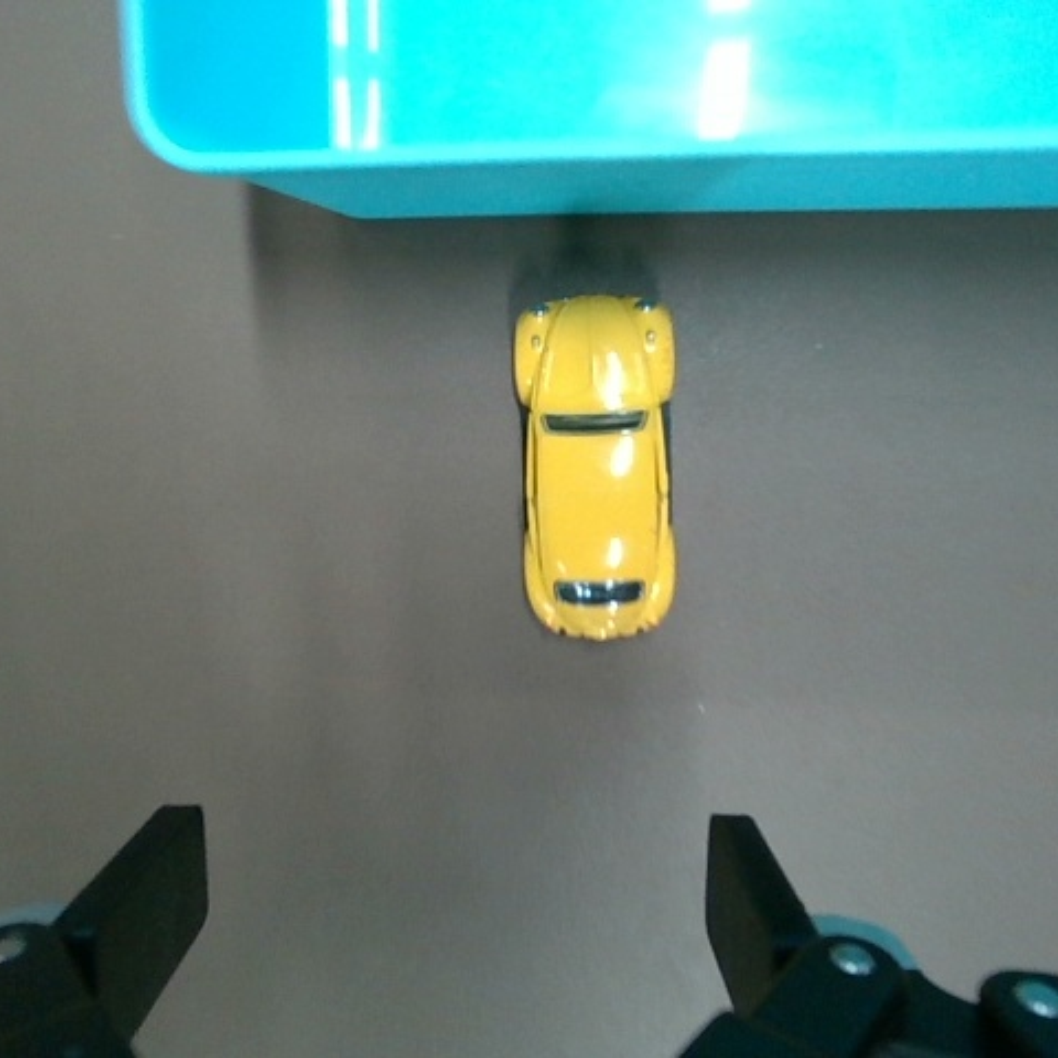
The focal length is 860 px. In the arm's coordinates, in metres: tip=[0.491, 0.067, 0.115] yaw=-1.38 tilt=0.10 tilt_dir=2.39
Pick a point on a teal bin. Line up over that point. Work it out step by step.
Teal bin: pixel (364, 109)
Going straight down, the gripper lands at: (513, 665)
Gap right in the image ≈ -0.043 m
Gap up in the image ≈ 0.178 m
Image right, in the arm's axes = (cos(yaw), sin(yaw)) = (cos(-1.38), sin(-1.38)) = (0.190, -0.982)
Image up, in the arm's axes = (-sin(yaw), cos(yaw)) = (0.982, 0.190)
Move = gap right · image right + gap up · image up = -0.043 · (0.190, -0.982) + 0.178 · (0.982, 0.190) = (0.167, 0.076) m
Goal = tip + move = (0.491, 0.067) + (0.167, 0.076) = (0.658, 0.143) m
Distance to move = √(0.167² + 0.076²) = 0.183 m
Lined up to begin with (within 0.02 m)? 0.183 ≥ 0.02, so no
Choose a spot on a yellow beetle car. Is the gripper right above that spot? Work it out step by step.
Yellow beetle car: pixel (596, 358)
Going straight down, the gripper lands at: (513, 665)
Gap right in the image ≈ 0.027 m
Gap up in the image ≈ 0.100 m
Image right, in the arm's axes = (cos(yaw), sin(yaw)) = (cos(-1.38), sin(-1.38)) = (0.190, -0.982)
Image up, in the arm's axes = (-sin(yaw), cos(yaw)) = (0.982, 0.190)
Move = gap right · image right + gap up · image up = 0.027 · (0.190, -0.982) + 0.100 · (0.982, 0.190) = (0.103, -0.008) m
Goal = tip + move = (0.491, 0.067) + (0.103, -0.008) = (0.594, 0.059) m
Distance to move = √(0.103² + (-0.008)²) = 0.103 m
Lined up (within 0.02 m)? 0.103 ≥ 0.02, so no
